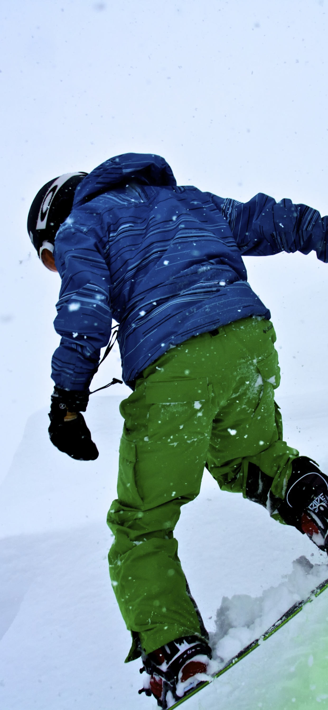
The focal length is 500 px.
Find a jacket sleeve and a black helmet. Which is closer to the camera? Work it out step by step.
Jacket sleeve: pixel (79, 307), depth ≈ 121.4 cm
Black helmet: pixel (52, 208), depth ≈ 155.3 cm
Comparison: 121.4 < 155.3
Closer: jacket sleeve
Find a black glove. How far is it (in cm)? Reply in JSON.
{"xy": [71, 427], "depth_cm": 137.8}
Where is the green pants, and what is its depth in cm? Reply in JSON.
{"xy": [175, 457], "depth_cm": 121.6}
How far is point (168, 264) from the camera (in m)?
1.254
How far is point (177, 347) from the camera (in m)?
1.225
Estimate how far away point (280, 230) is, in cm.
150.5
